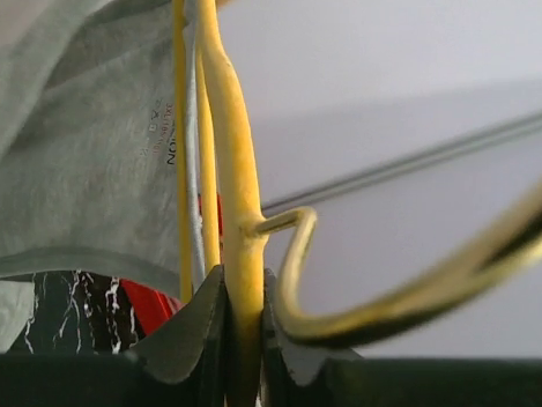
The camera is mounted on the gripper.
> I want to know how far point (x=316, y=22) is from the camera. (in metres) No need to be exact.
0.58 metres
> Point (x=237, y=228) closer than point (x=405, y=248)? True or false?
True
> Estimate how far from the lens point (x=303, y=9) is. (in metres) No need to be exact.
0.55 metres
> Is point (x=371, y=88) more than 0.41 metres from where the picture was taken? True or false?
True
